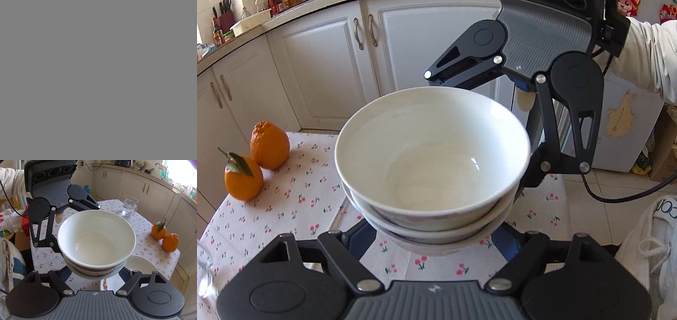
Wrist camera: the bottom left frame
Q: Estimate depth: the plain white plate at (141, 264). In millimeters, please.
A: Around 244 millimeters
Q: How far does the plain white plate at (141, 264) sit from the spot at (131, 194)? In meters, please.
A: Around 1.221 meters
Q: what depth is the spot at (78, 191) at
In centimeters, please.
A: Around 16.9 centimeters
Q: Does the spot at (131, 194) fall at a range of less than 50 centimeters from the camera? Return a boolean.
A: False
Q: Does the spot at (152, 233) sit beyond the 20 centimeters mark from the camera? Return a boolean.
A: True
